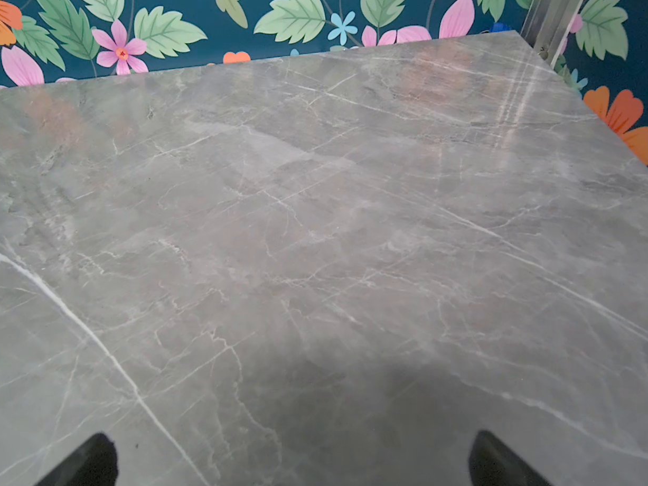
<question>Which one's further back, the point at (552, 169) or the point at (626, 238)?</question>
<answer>Looks like the point at (552, 169).</answer>
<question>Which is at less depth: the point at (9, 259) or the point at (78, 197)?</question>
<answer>Should be the point at (9, 259).</answer>
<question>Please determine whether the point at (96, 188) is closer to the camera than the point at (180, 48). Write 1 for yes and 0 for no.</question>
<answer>1</answer>
